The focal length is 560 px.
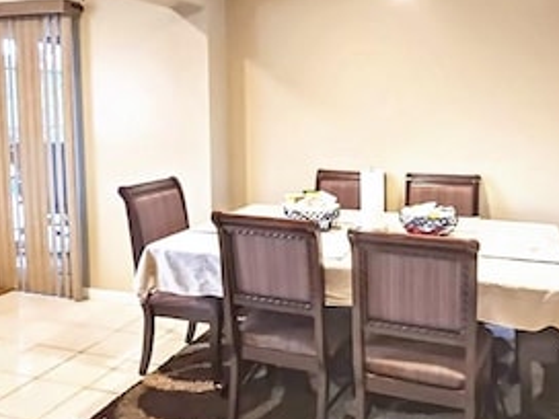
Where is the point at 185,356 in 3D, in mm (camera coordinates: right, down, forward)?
(-496, 802, 3294)

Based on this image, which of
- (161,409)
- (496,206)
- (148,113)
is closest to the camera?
(161,409)

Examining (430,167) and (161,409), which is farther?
(430,167)

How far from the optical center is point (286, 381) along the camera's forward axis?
2938 millimetres

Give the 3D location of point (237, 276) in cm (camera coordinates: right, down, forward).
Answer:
(-16, 26, 236)

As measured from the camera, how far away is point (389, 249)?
1.92 meters

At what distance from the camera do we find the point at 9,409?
2.81 m

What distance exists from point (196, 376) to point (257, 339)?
0.78m

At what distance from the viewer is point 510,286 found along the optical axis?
201 centimetres

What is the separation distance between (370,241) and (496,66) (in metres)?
1.80

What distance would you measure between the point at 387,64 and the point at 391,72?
59 mm

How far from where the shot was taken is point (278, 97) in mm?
3745

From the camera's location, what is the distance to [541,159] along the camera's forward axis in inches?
122

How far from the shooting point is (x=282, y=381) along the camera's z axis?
2946 millimetres

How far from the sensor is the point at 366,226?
9.03ft

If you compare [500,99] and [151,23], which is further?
[151,23]

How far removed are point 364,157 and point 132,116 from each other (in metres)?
1.64

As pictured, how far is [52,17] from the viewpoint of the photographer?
156 inches

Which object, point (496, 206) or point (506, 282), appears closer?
point (506, 282)

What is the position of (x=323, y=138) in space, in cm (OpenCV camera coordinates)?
(31, -49, 365)

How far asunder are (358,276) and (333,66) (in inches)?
75.3

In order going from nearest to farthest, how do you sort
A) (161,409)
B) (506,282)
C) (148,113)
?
(506,282) → (161,409) → (148,113)

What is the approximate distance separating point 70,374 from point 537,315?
235cm
